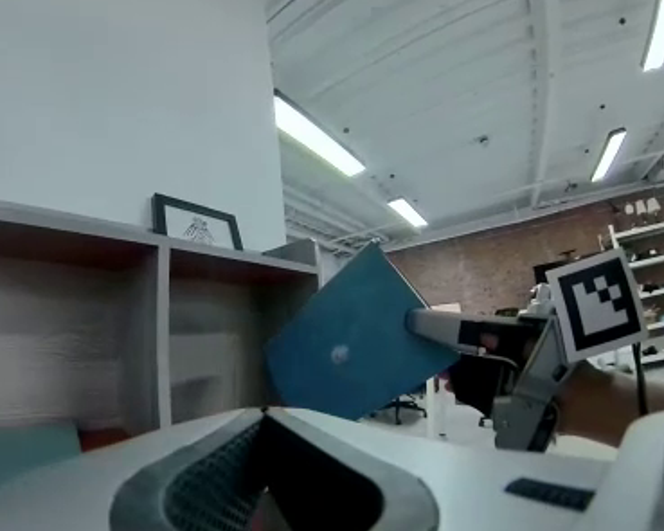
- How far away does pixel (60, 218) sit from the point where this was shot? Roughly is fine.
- 14 cm, roughly.
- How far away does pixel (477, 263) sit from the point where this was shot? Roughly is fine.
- 478 cm, roughly.
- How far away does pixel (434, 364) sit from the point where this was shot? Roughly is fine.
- 25 cm, roughly.
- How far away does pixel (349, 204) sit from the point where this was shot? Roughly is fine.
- 396 cm, roughly.
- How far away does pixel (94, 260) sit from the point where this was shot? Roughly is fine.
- 22 cm, roughly.
